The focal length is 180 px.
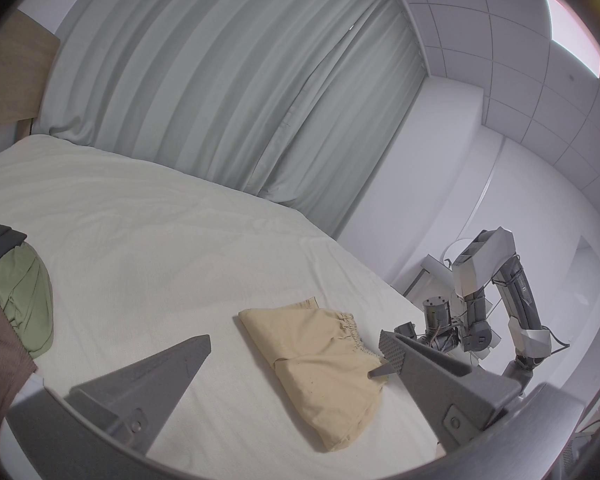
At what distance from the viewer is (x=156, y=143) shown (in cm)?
74.7

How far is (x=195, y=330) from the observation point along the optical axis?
0.216 metres

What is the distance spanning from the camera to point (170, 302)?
22.7cm

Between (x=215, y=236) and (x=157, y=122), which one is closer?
(x=215, y=236)

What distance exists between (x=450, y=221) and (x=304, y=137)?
2.052m

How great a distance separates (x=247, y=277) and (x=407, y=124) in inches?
99.70

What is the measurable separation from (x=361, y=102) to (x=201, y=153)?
1.400 meters

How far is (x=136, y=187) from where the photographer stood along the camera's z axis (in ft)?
1.477

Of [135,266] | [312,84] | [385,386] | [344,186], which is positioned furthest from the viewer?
[344,186]

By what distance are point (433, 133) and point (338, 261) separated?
206.9 cm

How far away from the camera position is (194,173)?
3.221 feet

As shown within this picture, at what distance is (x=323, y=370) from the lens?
0.765ft

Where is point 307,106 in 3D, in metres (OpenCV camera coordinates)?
(0.058, -0.932, 1.107)

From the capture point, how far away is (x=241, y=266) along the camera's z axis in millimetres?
422

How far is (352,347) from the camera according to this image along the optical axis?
32.3 centimetres

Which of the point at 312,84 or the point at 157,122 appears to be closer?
the point at 157,122

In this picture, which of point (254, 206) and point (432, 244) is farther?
point (432, 244)

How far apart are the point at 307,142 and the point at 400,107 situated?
4.549ft

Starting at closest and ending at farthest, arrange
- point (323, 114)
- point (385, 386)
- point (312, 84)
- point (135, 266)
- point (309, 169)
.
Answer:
point (135, 266), point (385, 386), point (312, 84), point (323, 114), point (309, 169)

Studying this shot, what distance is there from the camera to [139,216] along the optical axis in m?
0.345

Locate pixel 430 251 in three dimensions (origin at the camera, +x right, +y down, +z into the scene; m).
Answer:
(1.676, 0.139, 2.043)

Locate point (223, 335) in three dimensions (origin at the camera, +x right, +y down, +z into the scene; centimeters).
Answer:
(-11.3, 14.3, 23.8)

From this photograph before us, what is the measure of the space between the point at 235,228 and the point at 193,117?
29.15 inches
